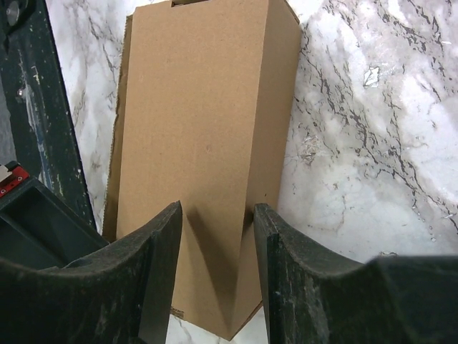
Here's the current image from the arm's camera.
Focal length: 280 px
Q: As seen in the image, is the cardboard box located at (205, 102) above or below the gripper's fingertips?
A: above
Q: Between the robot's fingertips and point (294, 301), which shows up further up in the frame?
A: the robot's fingertips
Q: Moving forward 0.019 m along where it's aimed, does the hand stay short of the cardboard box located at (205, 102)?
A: yes
